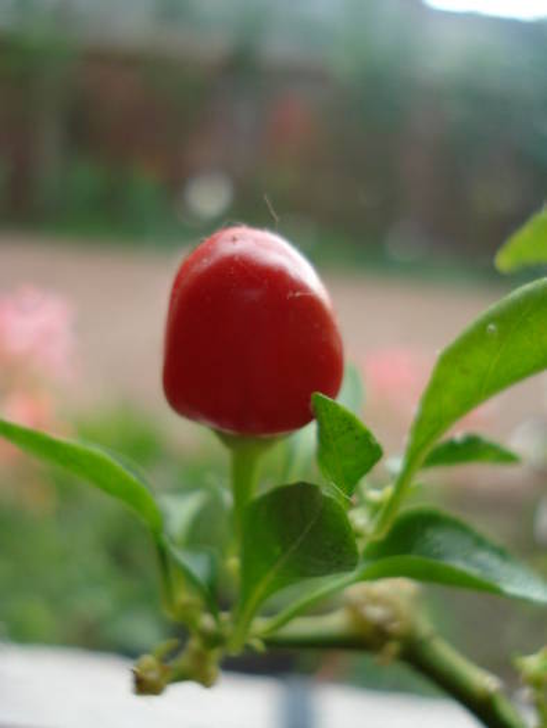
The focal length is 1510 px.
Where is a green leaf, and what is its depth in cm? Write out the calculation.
Pixel: (293, 541)
Edges: (242, 583), (338, 504)
Size in the image = sqrt((338 - 242)^2 + (583 - 504)^2) = 124 px
Real size: about 1.2 cm
Distance = focal length * real size / size in the image = 1510 * 1.2 / 124 = 14.6 cm
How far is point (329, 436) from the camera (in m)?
0.137
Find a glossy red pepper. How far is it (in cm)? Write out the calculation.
Pixel: (250, 334)
Edges: (242, 226), (256, 434)
Size in the image = sqrt((256 - 242)^2 + (434 - 226)^2) = 208 px
Real size: about 1.9 cm
Distance = focal length * real size / size in the image = 1510 * 1.9 / 208 = 13.8 cm
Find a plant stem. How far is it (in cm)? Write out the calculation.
Pixel: (245, 479)
Edges: (239, 553), (249, 440)
Size in the image = sqrt((249 - 239)^2 + (553 - 440)^2) = 113 px
Real size: about 1.2 cm
Distance = focal length * real size / size in the image = 1510 * 1.2 / 113 = 16.0 cm
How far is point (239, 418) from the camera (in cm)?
14.3
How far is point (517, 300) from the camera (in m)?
0.136
